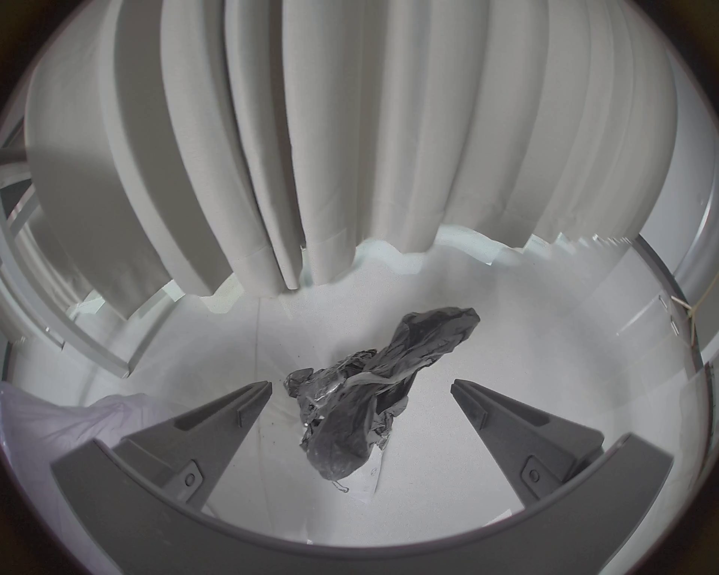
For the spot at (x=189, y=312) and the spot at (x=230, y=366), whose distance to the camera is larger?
the spot at (x=189, y=312)
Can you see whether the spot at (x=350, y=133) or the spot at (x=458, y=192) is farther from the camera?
the spot at (x=458, y=192)
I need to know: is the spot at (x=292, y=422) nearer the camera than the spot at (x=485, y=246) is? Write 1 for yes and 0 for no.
1
